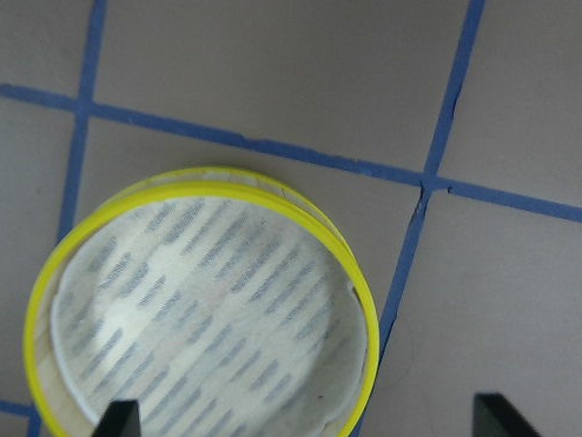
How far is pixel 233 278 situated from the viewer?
37.1cm

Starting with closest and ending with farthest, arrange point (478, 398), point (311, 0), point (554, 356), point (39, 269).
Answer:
point (478, 398) → point (311, 0) → point (39, 269) → point (554, 356)

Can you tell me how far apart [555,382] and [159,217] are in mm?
317

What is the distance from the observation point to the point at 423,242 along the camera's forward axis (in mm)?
389

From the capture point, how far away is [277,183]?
368mm

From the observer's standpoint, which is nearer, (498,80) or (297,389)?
(498,80)

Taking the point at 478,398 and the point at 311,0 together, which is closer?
the point at 478,398

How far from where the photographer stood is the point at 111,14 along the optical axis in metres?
0.34

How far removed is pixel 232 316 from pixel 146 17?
0.21 metres

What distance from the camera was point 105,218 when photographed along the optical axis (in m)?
0.31

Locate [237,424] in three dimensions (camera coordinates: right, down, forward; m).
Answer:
(-0.039, 0.151, 0.401)

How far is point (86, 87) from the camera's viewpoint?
0.35 metres

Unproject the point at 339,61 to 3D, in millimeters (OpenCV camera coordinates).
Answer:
(32, -102, 355)

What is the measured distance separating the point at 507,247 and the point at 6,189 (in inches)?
13.90

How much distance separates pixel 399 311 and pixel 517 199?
11.4 cm

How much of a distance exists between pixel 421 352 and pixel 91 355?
0.24 meters

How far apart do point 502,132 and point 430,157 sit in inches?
1.96

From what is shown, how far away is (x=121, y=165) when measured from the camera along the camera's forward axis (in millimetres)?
370

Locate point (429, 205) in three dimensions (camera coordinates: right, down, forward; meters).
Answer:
(0.096, -0.009, 0.382)

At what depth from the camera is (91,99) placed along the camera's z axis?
0.36 meters

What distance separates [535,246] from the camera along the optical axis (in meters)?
0.39

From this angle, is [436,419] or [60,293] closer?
[60,293]

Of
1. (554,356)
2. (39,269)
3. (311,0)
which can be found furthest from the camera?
(554,356)
